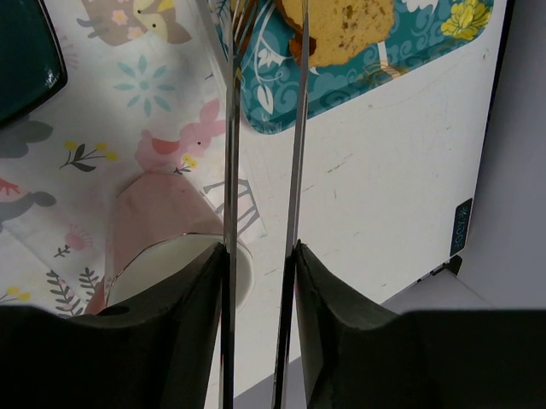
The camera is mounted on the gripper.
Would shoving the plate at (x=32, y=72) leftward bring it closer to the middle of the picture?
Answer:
no
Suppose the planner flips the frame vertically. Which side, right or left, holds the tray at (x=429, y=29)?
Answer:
right
